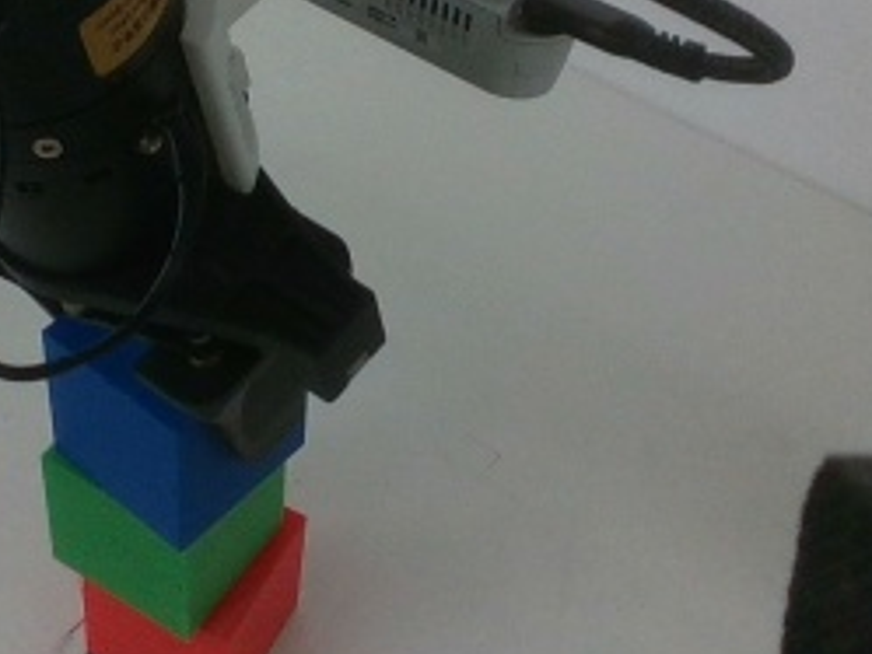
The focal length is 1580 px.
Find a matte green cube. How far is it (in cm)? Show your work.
Pixel: (173, 582)
Edges: (55, 540), (254, 556)
Size in pixels = sqrt((254 - 55)**2 + (556 - 540)**2) = 200 px
Actual size ~ 5.7 cm
Depth = focal length * actual size / size in pixels = 1580 * 5.7 / 200 = 45.0 cm
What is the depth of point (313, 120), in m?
0.685
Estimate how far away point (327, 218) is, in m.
0.646
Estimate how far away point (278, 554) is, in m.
0.470
